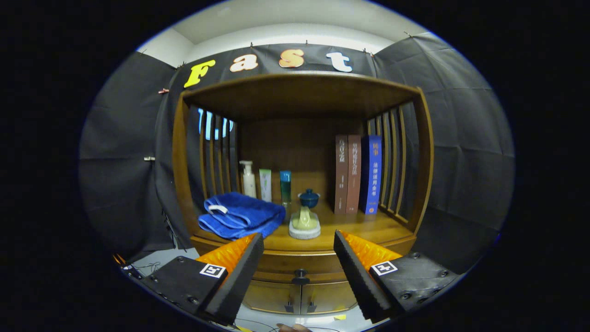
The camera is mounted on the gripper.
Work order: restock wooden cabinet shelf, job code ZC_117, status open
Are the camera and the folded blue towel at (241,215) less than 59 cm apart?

Yes.

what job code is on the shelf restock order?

Job code ZC_117

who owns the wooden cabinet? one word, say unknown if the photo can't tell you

Unknown

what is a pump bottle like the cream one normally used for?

It's used for dispensing liquid such as soap or lotion.

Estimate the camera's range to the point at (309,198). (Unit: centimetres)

46.8 cm.

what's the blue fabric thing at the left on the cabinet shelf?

It looks like a folded blue towel.

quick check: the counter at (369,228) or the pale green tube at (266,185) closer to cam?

The counter.

